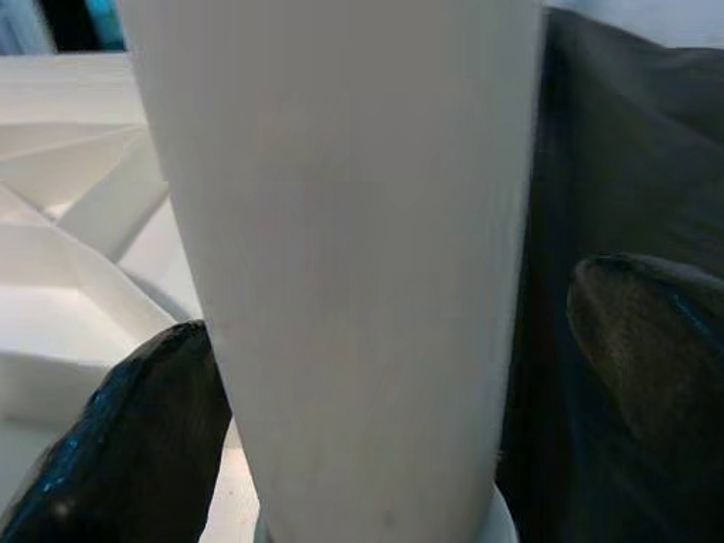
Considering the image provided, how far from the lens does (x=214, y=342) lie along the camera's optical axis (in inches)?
2.64

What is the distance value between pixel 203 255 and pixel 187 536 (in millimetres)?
41

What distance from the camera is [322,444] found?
70mm

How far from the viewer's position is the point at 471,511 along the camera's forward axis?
0.081m

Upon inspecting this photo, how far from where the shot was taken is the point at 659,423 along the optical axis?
7.9cm

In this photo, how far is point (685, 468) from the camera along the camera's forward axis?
7.4 centimetres

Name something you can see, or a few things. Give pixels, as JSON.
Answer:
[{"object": "leg", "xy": [335, 192]}]

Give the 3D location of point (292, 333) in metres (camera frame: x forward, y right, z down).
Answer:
(0.062, -0.007, 0.007)

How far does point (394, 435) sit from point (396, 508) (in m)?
0.013

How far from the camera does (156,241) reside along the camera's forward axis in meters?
0.304

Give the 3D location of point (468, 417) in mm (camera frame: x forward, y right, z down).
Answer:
(69, 13, 17)

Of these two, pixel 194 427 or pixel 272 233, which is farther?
pixel 194 427

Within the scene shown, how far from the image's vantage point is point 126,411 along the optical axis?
0.224 feet

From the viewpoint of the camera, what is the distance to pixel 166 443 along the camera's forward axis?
0.073 m

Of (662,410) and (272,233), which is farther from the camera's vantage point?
(662,410)

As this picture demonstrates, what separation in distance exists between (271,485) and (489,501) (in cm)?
3.3

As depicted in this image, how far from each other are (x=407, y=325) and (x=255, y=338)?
0.66 inches
